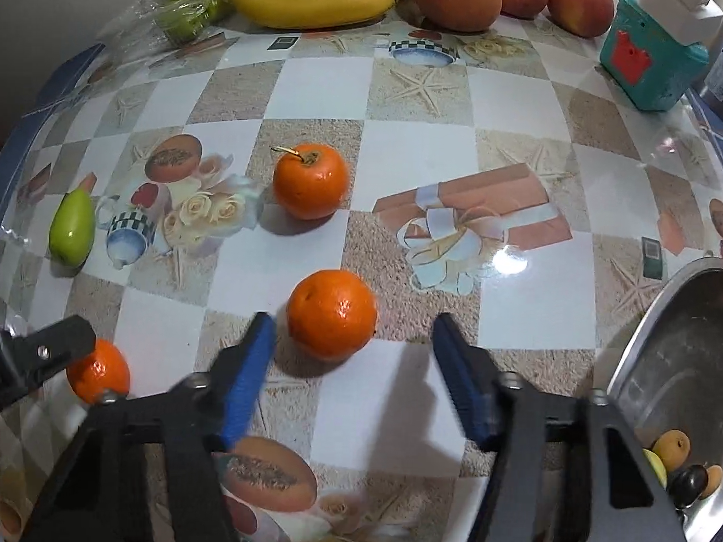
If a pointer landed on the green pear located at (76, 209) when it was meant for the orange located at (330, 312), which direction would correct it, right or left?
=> Right.
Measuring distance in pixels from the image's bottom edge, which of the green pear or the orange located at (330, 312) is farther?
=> The green pear.
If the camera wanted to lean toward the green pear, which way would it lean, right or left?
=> Left.
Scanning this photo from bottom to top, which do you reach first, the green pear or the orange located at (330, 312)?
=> The orange.
